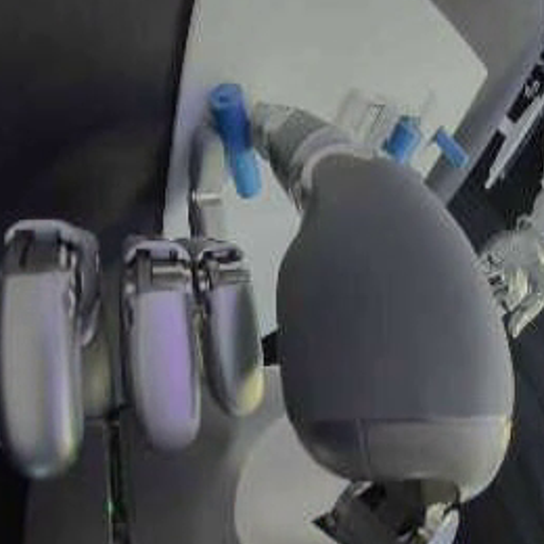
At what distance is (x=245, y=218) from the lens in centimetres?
18.7

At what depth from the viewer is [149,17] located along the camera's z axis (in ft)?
0.250

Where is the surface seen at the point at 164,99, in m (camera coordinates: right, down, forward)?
(-0.045, -0.057, 0.103)

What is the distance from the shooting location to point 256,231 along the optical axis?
204mm

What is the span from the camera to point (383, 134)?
18.6 centimetres

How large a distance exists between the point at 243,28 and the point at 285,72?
3.3cm

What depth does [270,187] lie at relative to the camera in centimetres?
17.9

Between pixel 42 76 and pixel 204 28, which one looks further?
pixel 204 28

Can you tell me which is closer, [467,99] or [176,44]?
[176,44]

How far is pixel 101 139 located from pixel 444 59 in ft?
0.887

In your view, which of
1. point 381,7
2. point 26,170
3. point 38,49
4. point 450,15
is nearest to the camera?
point 38,49

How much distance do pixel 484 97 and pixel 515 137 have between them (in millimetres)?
1354

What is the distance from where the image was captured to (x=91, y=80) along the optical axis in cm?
7.9

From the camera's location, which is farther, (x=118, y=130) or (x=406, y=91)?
(x=406, y=91)

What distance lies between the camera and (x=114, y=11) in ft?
0.222

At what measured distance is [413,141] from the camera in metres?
0.185

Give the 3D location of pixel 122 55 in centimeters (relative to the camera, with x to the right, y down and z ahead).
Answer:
(-5.5, -6.1, 8.0)

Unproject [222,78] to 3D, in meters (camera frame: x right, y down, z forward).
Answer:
(-0.021, -0.067, 0.108)

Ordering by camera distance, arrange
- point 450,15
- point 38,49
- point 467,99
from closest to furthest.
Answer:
point 38,49
point 450,15
point 467,99

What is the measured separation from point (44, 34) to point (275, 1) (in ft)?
0.297

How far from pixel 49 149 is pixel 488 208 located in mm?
2441

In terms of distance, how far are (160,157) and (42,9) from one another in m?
0.074

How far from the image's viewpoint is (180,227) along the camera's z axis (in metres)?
0.157
